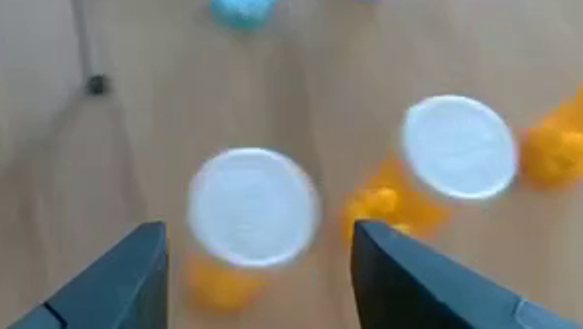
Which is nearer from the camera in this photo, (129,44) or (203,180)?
(203,180)

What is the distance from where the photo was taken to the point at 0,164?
0.328 metres

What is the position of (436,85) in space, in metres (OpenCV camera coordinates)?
(0.049, -0.027, 0.225)

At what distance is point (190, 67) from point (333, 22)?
5.4 cm

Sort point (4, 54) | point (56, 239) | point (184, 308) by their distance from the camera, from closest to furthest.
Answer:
1. point (184, 308)
2. point (56, 239)
3. point (4, 54)

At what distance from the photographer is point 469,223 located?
207mm

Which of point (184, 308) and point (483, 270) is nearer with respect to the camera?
point (184, 308)

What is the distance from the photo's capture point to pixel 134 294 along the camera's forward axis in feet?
0.247

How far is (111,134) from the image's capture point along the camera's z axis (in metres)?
0.349

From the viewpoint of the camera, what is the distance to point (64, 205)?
0.327 m

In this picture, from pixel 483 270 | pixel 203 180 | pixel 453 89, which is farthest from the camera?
pixel 453 89

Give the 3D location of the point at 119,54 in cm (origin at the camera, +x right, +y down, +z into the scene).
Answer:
(-5.8, -3.7, 20.8)

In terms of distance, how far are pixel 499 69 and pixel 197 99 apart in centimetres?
10.7

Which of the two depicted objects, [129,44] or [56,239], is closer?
[129,44]

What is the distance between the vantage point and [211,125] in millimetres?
204

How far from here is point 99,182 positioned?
33.7cm

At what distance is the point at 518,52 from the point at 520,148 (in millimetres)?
39

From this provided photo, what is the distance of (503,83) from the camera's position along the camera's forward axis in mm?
232

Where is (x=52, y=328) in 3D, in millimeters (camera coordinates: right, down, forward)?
(-25, 17, 66)

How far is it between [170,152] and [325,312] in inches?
2.64

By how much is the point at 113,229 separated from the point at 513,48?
8.24 inches

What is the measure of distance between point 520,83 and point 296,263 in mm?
105

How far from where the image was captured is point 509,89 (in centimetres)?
23.1
